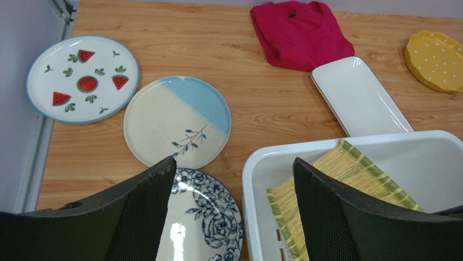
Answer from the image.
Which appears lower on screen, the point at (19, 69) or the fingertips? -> The fingertips are lower in the picture.
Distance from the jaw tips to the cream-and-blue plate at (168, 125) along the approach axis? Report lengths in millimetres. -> That'd be 227 millimetres.
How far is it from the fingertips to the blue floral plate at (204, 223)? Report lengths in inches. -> Roughly 11.6 inches.
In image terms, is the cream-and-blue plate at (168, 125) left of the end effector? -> Yes
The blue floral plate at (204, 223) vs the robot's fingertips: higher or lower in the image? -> In the image, the blue floral plate at (204, 223) appears lower than the robot's fingertips.
